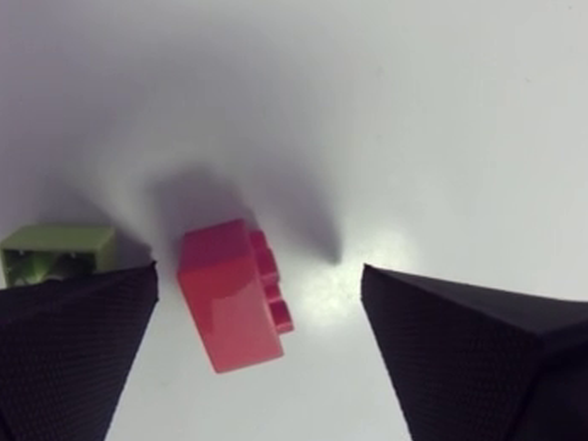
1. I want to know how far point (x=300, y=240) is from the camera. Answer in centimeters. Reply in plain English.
Along the camera's viewing axis, point (x=300, y=240) is 12.4 cm out.
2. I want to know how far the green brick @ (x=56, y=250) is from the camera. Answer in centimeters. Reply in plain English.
Along the camera's viewing axis, the green brick @ (x=56, y=250) is 9.0 cm out.
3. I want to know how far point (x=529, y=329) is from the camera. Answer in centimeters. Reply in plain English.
Along the camera's viewing axis, point (x=529, y=329) is 4.8 cm out.
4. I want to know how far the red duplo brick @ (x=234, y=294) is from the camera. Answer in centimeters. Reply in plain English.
Along the camera's viewing axis, the red duplo brick @ (x=234, y=294) is 9.0 cm out.
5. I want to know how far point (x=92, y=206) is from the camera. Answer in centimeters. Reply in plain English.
Along the camera's viewing axis, point (x=92, y=206) is 10.7 cm out.
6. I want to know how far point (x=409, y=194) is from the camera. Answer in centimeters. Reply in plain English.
Along the camera's viewing axis, point (x=409, y=194) is 12.8 cm out.
